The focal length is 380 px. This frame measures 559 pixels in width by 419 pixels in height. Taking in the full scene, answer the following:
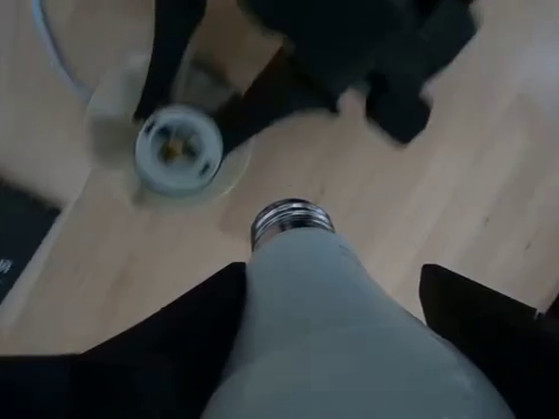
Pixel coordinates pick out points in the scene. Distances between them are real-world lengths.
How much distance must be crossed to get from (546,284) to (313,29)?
42.8cm

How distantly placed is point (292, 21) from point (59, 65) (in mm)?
164

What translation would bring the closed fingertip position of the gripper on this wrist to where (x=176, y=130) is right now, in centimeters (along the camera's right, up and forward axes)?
(-6.1, 5.5, 6.5)

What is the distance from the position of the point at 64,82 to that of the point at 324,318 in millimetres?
215

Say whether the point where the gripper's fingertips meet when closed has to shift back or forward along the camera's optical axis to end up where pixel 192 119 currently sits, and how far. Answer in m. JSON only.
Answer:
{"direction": "forward", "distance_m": 0.061}

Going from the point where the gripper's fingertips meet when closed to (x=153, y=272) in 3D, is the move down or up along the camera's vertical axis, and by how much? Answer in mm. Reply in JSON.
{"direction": "down", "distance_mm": 24}

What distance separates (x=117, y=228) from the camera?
0.247m

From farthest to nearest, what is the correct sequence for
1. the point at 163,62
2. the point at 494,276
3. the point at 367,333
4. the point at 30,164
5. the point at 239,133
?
the point at 494,276, the point at 30,164, the point at 239,133, the point at 163,62, the point at 367,333

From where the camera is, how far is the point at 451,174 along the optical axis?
12.41 inches

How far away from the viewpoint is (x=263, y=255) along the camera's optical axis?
0.100 metres

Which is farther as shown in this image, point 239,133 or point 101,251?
point 101,251

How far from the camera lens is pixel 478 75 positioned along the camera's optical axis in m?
0.294

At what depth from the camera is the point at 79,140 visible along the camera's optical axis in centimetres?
22.6

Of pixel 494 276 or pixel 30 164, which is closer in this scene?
pixel 30 164

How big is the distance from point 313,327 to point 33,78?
0.222 meters

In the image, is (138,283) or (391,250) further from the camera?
(391,250)

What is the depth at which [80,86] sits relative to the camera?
0.218 m

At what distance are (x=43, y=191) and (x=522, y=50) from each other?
0.364 m

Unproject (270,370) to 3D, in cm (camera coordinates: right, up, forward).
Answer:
(-0.1, -2.6, 6.0)

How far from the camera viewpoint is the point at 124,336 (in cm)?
6.7

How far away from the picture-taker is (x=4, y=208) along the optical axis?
0.692 feet

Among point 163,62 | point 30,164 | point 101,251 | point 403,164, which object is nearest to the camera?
point 163,62

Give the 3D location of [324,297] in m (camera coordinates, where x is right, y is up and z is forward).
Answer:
(0.009, -0.017, 0.075)

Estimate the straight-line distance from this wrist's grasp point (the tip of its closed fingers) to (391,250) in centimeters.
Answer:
22.8

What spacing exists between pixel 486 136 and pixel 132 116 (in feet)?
0.907

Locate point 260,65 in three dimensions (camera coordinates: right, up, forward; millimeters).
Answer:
(-12, 93, 246)

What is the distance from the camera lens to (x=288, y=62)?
19.3 cm
